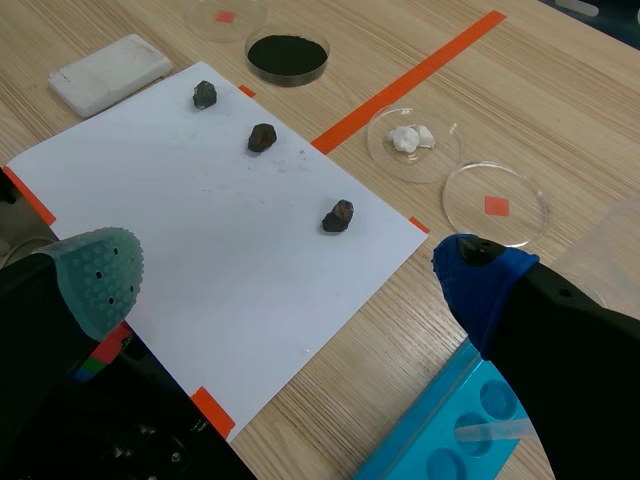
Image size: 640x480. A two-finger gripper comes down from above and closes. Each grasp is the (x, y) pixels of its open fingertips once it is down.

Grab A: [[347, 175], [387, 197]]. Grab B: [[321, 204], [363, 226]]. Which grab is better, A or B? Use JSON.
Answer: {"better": "B", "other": "misses"}

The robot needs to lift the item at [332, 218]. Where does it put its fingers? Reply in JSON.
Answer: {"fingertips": [[324, 206], [355, 238]]}

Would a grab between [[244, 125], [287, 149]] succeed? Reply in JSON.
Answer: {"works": true}

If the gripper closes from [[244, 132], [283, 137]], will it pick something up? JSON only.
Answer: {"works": true}

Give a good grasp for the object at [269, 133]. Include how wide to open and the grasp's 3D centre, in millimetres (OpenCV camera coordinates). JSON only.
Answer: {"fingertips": [[236, 143], [287, 139]], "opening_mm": 46, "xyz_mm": [-58, -87, 355]}

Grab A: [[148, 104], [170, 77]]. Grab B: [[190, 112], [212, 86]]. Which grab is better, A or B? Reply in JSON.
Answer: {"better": "B", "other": "misses"}

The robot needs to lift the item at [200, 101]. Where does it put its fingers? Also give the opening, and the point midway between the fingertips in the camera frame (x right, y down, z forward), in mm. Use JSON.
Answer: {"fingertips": [[192, 92], [220, 108]], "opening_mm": 37, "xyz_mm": [-116, -132, 374]}

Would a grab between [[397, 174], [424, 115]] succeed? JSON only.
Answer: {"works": true}

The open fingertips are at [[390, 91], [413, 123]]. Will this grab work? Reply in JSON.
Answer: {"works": false, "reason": "misses"}

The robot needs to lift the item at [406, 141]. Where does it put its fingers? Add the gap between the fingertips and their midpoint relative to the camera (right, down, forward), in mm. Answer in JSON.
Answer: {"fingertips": [[397, 124], [423, 160]], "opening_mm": 48, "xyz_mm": [78, -90, 365]}

